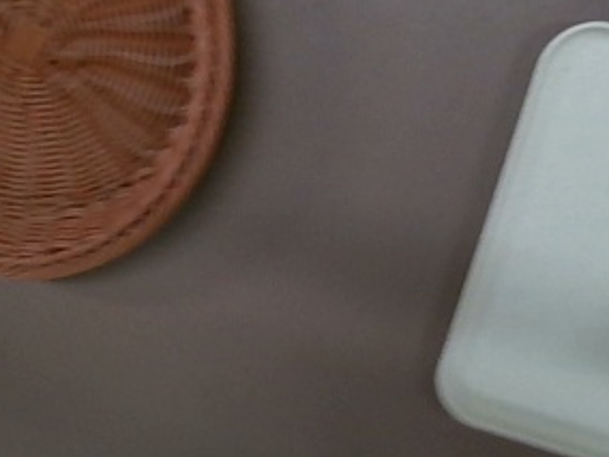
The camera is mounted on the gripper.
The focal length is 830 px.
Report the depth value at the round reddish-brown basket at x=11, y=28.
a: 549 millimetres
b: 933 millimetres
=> a: 549 millimetres
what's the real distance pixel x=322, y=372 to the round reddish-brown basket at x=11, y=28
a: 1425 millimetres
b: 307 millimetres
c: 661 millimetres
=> b: 307 millimetres
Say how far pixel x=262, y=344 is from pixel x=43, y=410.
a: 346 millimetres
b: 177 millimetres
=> b: 177 millimetres
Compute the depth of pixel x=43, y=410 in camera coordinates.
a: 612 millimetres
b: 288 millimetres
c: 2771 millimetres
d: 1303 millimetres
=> a: 612 millimetres
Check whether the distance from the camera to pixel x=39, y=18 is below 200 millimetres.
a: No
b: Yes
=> a: No
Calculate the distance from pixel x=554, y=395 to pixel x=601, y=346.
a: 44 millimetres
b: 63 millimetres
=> a: 44 millimetres
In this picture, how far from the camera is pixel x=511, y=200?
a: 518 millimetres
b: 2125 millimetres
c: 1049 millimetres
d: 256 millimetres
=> a: 518 millimetres
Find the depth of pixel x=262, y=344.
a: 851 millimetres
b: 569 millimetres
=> b: 569 millimetres
